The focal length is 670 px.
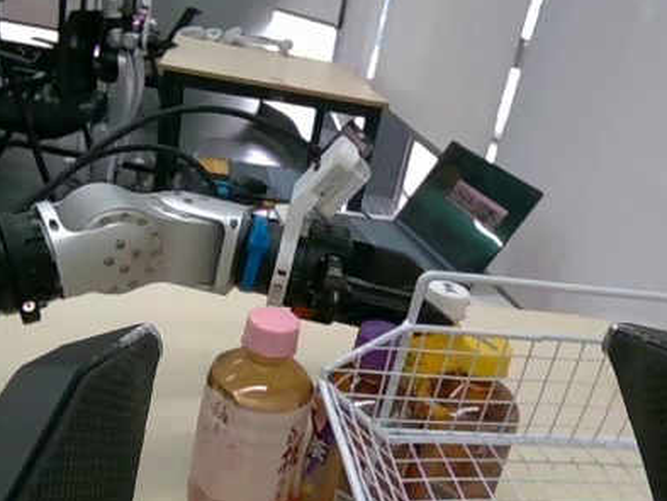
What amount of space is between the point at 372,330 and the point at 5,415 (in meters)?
0.329

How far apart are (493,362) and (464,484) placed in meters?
0.080

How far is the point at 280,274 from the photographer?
1.331ft

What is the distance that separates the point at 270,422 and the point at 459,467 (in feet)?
0.381

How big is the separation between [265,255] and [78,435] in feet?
1.117

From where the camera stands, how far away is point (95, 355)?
0.258ft

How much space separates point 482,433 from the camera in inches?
13.49

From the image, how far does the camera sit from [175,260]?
405 millimetres

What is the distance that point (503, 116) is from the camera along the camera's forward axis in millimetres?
1519

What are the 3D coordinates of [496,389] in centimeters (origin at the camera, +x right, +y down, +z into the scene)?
(9.5, 8.1, 38.2)

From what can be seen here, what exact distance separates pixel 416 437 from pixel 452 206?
982 mm

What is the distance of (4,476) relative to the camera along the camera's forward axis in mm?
59

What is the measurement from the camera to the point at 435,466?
38.6 centimetres

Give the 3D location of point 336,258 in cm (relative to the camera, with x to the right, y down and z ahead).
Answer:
(0.2, 0.6, 41.2)

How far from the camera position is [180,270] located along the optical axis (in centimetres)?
41.0

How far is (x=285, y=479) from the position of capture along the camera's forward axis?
1.282ft

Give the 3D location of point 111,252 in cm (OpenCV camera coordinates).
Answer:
(-12.8, 0.1, 38.4)
